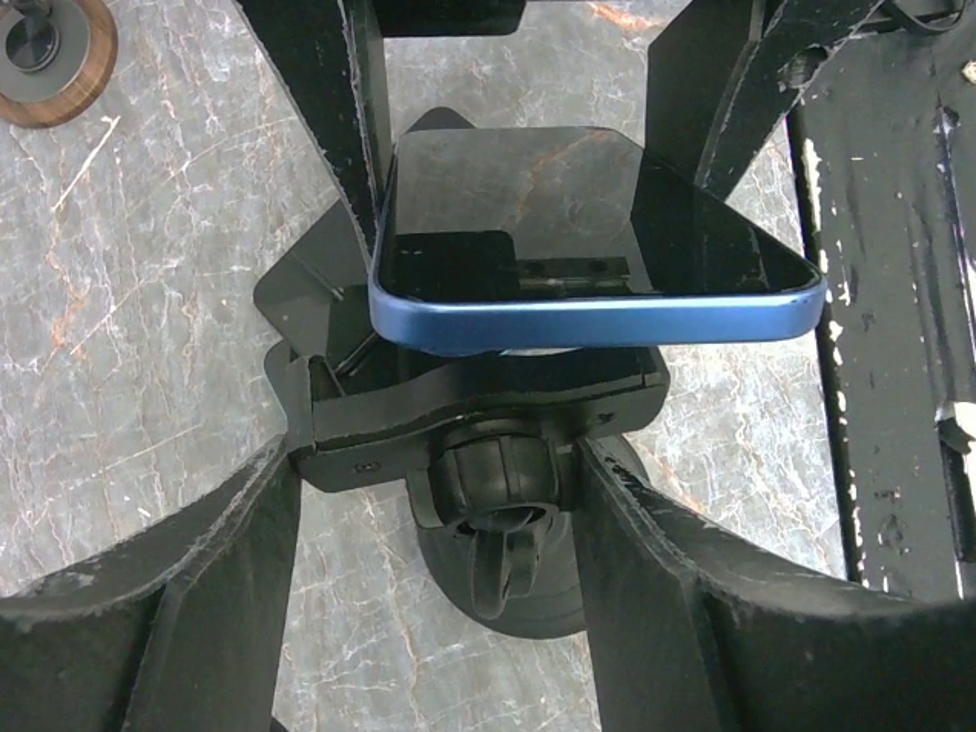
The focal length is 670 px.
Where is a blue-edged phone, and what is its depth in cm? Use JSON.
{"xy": [557, 246], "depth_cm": 11.2}
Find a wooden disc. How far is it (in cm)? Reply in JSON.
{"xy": [46, 114], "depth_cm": 39.5}
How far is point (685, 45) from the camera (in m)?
0.158
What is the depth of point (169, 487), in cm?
35.6
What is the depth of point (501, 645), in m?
0.316
